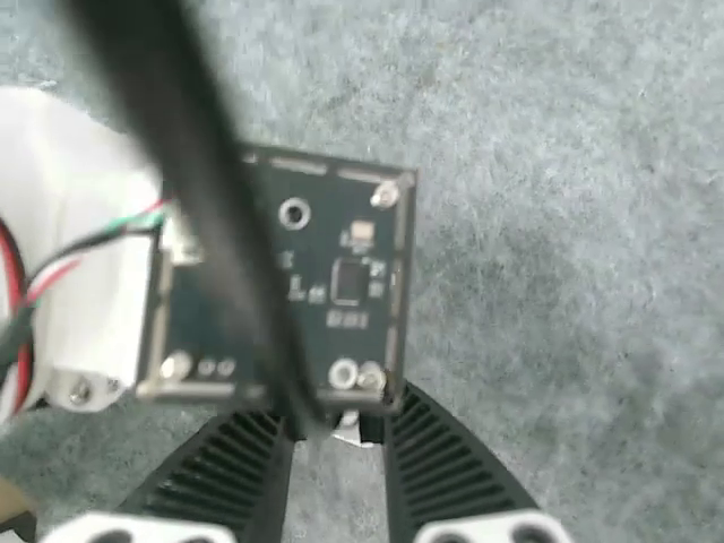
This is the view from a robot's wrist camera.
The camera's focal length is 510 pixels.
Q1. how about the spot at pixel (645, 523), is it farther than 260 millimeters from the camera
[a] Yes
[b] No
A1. [b] No

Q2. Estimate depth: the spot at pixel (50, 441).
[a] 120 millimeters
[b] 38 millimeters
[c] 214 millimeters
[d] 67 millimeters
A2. [c] 214 millimeters

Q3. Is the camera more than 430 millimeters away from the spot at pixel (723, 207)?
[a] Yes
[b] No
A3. [b] No

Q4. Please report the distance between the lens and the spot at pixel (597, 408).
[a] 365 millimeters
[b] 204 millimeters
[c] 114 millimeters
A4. [b] 204 millimeters

